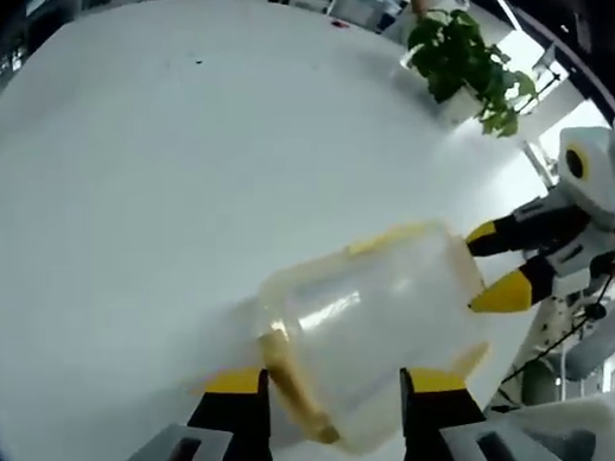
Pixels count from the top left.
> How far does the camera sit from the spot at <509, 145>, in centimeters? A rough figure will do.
Looks like 96cm.
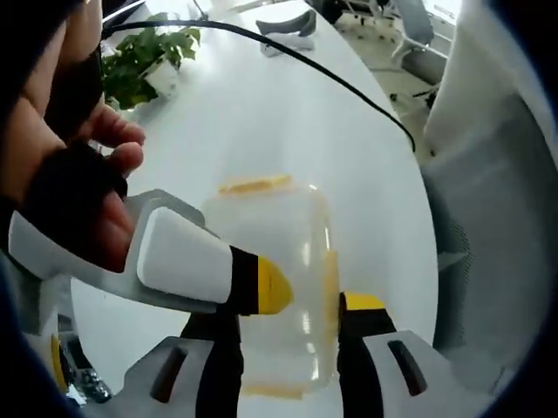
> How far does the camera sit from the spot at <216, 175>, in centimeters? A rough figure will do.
Looks like 25cm.
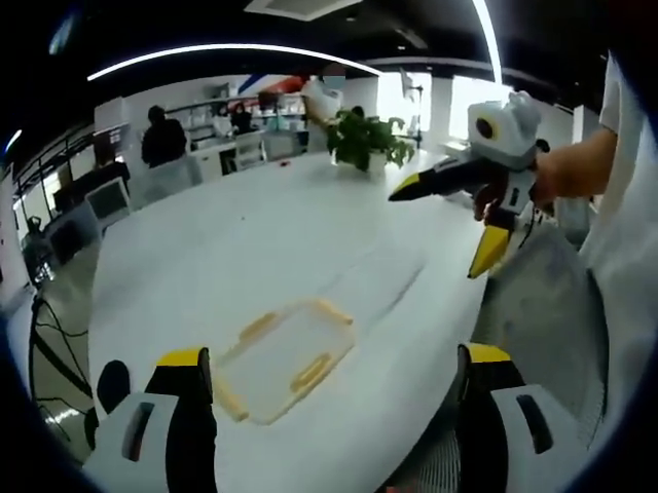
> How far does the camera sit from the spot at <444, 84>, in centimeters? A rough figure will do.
Looks like 386cm.
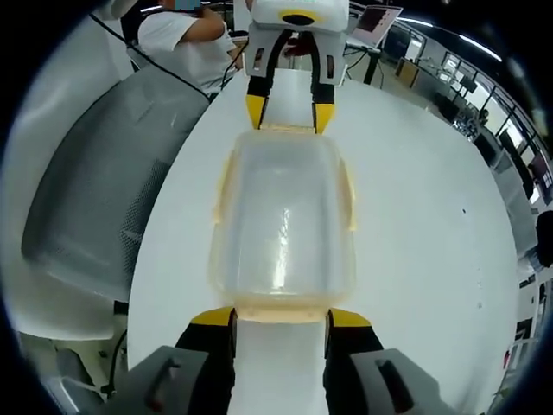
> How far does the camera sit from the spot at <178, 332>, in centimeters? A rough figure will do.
Looks like 15cm.
